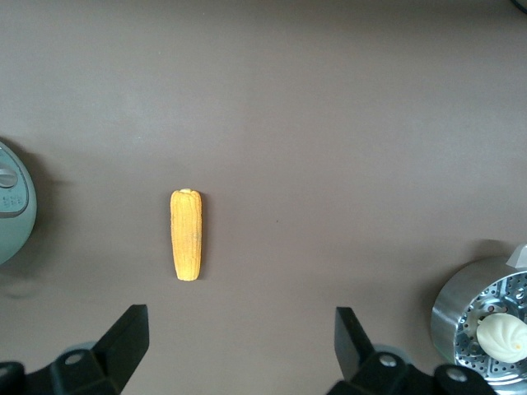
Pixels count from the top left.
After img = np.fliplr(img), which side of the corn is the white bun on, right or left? Left.
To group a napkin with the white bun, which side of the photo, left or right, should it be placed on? Right.
